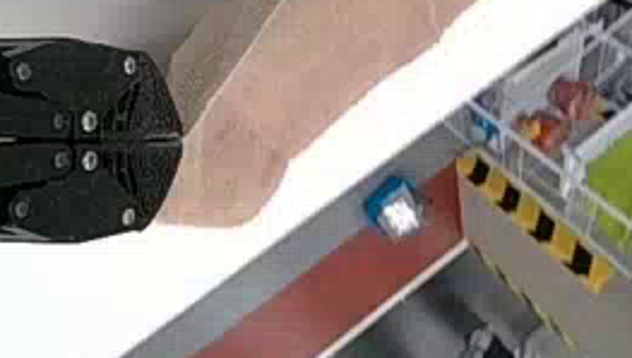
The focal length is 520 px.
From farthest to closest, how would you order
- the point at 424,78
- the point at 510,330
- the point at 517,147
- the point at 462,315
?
the point at 510,330 → the point at 462,315 → the point at 517,147 → the point at 424,78

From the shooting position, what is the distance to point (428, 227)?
272.2 centimetres

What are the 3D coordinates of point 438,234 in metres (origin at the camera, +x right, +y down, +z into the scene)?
(0.674, 0.300, 2.843)

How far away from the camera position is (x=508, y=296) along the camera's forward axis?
432.5cm

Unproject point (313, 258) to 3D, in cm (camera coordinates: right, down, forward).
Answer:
(-0.5, 33.6, 227.4)

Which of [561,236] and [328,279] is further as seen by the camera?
[328,279]

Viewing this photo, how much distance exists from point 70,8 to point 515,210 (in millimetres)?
2194

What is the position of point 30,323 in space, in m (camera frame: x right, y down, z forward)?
(-0.229, 0.115, 0.448)

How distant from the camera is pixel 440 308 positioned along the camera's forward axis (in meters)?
3.555

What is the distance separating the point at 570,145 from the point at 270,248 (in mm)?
1200

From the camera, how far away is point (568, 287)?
7.329 feet

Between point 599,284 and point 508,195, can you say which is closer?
point 599,284

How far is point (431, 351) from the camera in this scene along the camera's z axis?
13.190ft

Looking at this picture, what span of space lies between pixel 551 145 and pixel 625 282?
631mm

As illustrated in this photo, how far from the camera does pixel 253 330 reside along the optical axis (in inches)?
93.11

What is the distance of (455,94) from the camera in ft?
1.886

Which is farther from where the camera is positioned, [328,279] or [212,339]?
[328,279]

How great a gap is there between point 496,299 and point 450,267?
1224mm

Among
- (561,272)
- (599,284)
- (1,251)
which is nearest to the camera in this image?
(1,251)

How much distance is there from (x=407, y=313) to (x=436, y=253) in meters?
0.510

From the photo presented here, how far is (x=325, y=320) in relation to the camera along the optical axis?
2717 millimetres

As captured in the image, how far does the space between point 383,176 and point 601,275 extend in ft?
3.021

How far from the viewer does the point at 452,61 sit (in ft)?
1.751
